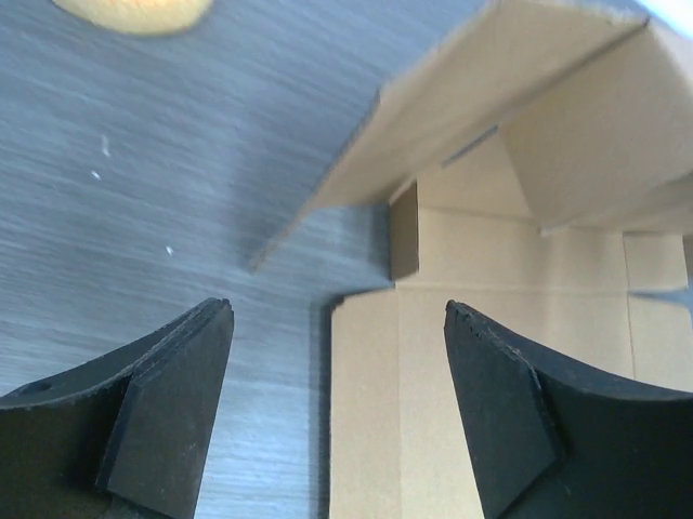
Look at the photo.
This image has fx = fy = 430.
[request] Would pulling the paper box @ (535,141) to the right bring it closer to the centre of the photo?
[reply] No
[request] Is the paper box @ (535,141) closer to the image's left edge than to its right edge?
[reply] No
